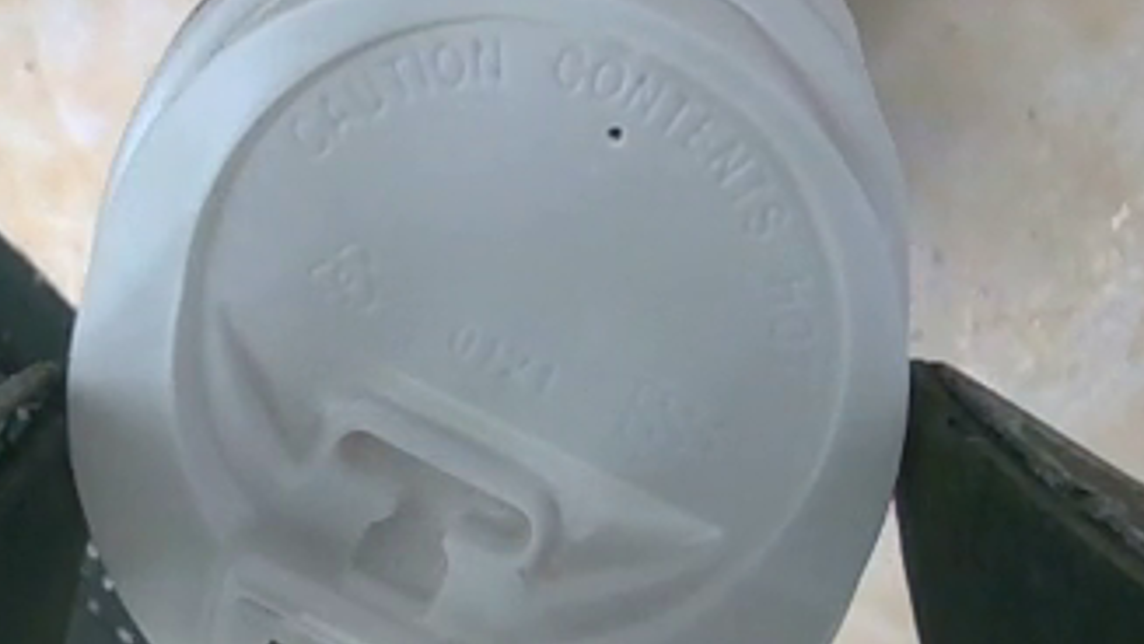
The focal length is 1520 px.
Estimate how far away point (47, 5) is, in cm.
27.4
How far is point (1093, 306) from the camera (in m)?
0.251
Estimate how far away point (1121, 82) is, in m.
0.243
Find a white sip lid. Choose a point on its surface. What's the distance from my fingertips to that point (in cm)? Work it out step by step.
Where the fingertips would meet: at (492, 409), depth ~ 14.9 cm
White sip lid: at (484, 362), depth ~ 13.1 cm
Forward = object depth - fingertip depth = 13.1 - 14.9 = -1.8 cm
Right of the fingertips ~ 0.0 cm
Down from the fingertips ~ -0.6 cm
Distance = sqrt(forward**2 + right**2 + down**2) = sqrt((-1.8)**2 + 0.0**2 + (-0.6)**2) = 1.9 cm
